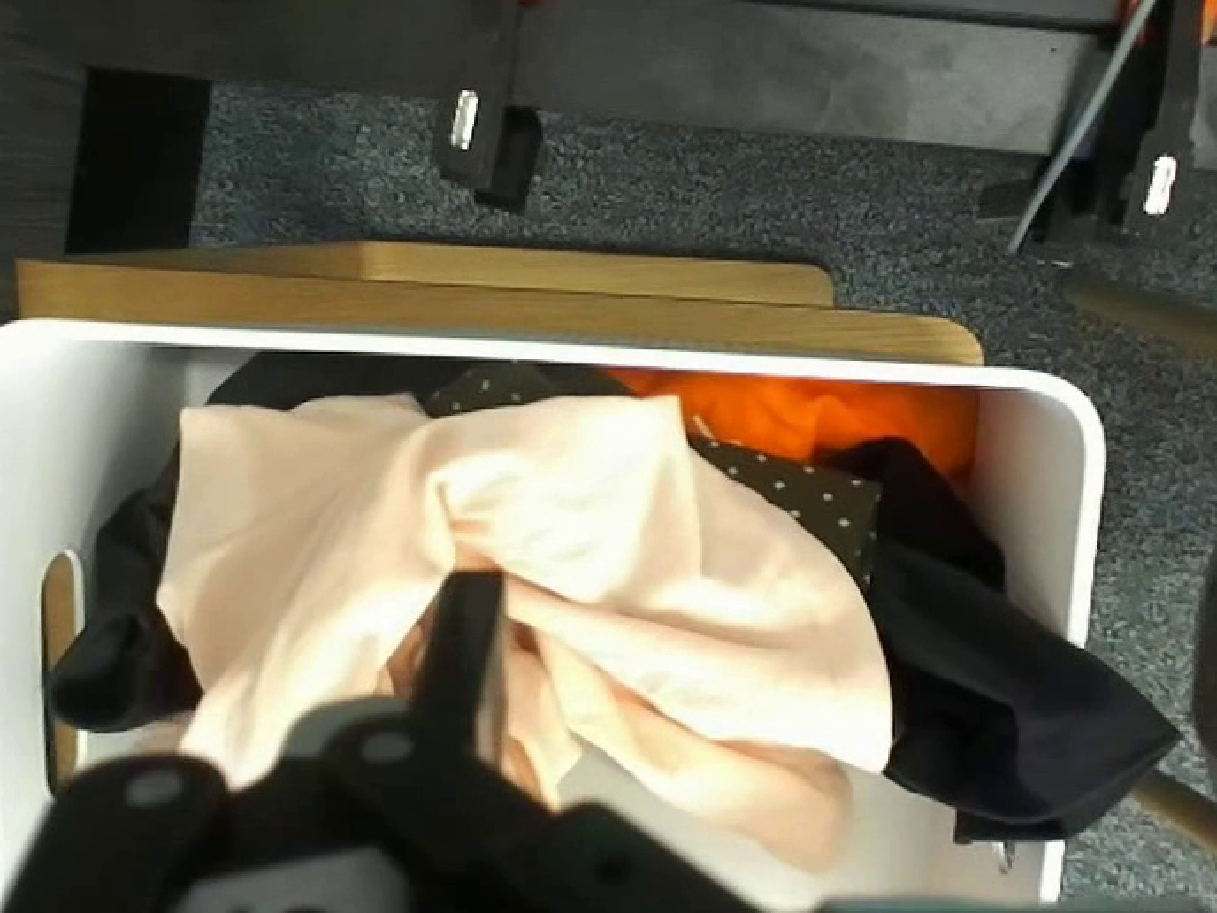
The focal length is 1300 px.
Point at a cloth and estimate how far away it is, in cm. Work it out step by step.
Pixel: (699, 657)
Opposite edges: (169, 553), (884, 654)
Span in pixels = sqrt((884 - 169)^2 + (654 - 553)^2) = 722 px
True span ≈ 26.6 cm
Distance from the camera = focal length * true span / span in pixels = 1300 * 26.6 / 722 = 47.9 cm
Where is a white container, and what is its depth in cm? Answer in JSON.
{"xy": [78, 388], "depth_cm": 50.4}
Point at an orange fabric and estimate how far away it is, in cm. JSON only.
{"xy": [793, 418], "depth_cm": 52.3}
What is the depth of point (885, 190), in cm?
125.8
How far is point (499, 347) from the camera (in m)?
0.429
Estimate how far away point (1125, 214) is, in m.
0.428
